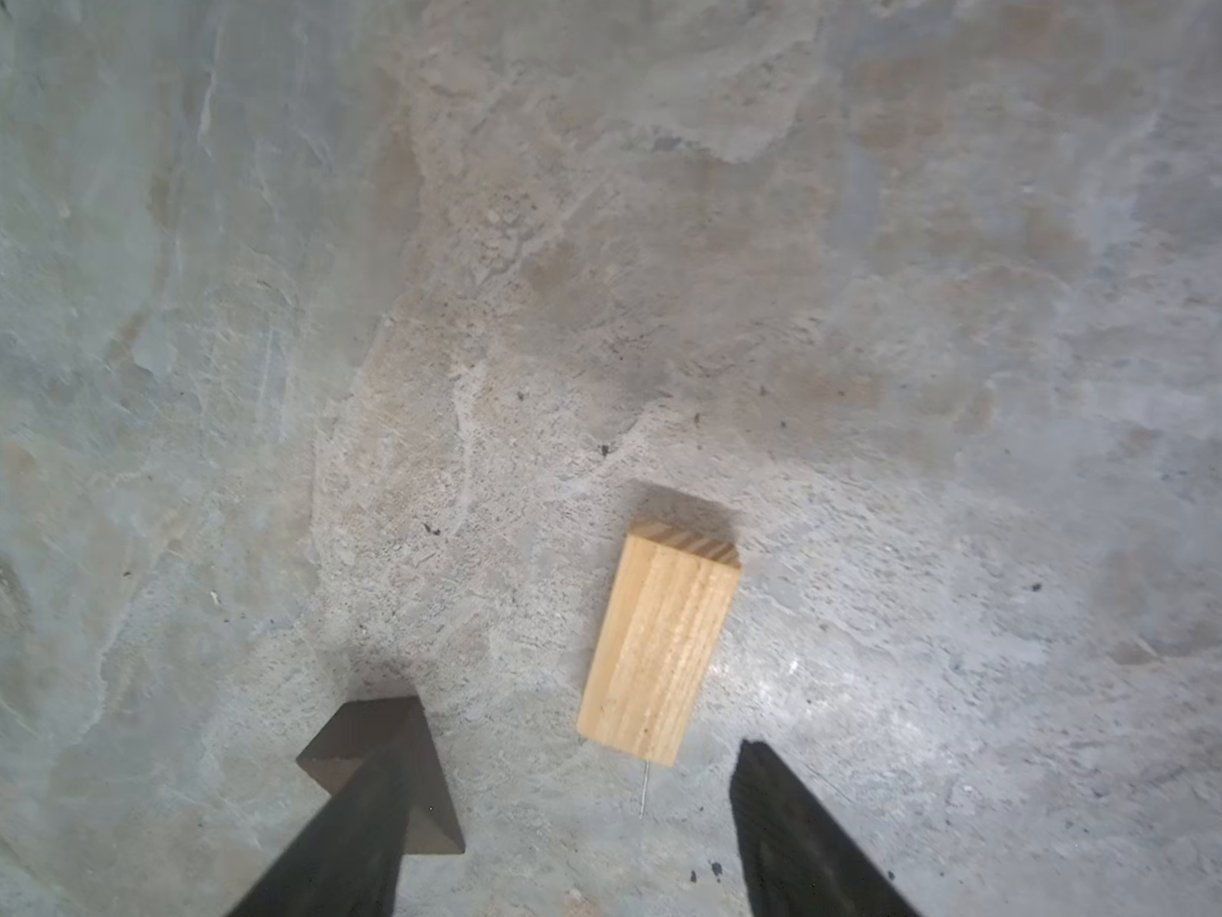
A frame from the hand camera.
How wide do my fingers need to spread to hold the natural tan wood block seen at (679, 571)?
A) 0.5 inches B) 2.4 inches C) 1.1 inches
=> C) 1.1 inches
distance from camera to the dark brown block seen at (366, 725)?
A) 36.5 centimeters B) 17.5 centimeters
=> B) 17.5 centimeters
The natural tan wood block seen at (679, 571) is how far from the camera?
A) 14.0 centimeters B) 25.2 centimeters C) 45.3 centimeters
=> A) 14.0 centimeters
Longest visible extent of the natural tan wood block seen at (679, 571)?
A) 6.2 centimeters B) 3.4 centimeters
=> A) 6.2 centimeters
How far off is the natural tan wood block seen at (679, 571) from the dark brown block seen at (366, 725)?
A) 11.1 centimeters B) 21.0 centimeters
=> A) 11.1 centimeters
